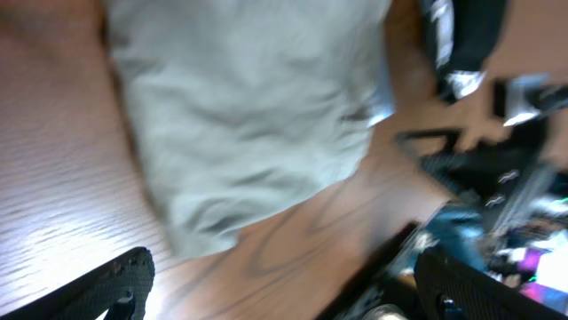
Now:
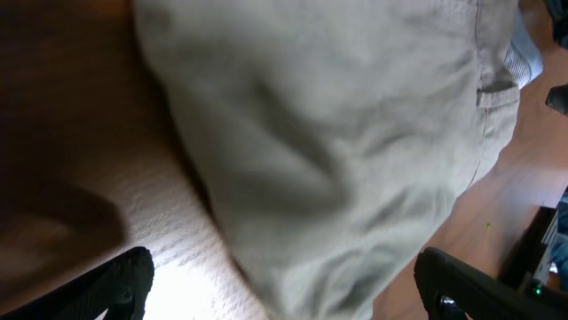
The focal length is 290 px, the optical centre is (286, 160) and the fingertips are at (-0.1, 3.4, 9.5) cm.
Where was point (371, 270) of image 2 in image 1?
[235, 214]
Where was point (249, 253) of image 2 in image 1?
[156, 182]
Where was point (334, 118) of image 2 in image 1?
[223, 113]
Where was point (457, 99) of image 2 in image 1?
[320, 118]
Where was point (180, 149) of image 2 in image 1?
[124, 113]
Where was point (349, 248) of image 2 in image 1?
[222, 195]
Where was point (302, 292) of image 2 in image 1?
[185, 215]
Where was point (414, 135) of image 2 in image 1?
[280, 134]
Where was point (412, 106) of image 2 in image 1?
[284, 116]
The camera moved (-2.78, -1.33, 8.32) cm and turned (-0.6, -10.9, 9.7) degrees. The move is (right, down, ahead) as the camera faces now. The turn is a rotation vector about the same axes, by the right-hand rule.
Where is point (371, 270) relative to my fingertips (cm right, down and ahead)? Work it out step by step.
Same point in image 1: (235, 214)
Lens distortion: small
Without the rotation = (235, 214) rotated by (0.6, 10.9, -9.7) degrees = (300, 213)
Parallax in x = 300 - 371 = -71 px
Pixels from centre = 300 - 286 = 14 px
Depth = (focal length * move right - pixels from centre * move ahead) / parallax = (290 * (-2.78) - 14 * 8.32) / (-71) = (-806.2 - 116.48) / (-71) = -922.68 / (-71) = 13.0 cm
Right of the camera = (x - centre x) * depth / focal length = (371 - 286) * 13.0 / 290 = 3.8 cm
Down from the camera = (y - centre y) * depth / focal length = (270 - 160) * 13.0 / 290 = 4.9 cm
From the fingertips = (right, down, depth) - fingertips = (3.8, 4.9, 13.0) - (-0.1, 3.4, 9.5) = (3.9, 1.5, 3.5) cm
Between the fingers? no
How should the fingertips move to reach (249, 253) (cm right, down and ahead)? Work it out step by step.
Same point in image 1: (156, 182)
Lens distortion: small
Without the rotation = (156, 182) rotated by (0.6, 10.9, -9.7) degrees = (222, 193)
Parallax in y = 193 - 253 = -60 px
Pixels from centre = 193 - 160 = 33 px
Depth = (focal length * move down - pixels from centre * move ahead) / parallax = (290 * (-1.33) - 33 * 8.32) / (-60) = (-385.7 - 274.56) / (-60) = -660.26 / (-60) = 11.0 cm
Right of the camera = (x - centre x) * depth / focal length = (249 - 286) * 11.0 / 290 = -1.4 cm
Down from the camera = (y - centre y) * depth / focal length = (253 - 160) * 11.0 / 290 = 3.5 cm
From the fingertips = (right, down, depth) - fingertips = (-1.4, 3.5, 11.0) - (-0.1, 3.4, 9.5) = (-1.3, 0.1, 1.5) cm
Between the fingers? maybe
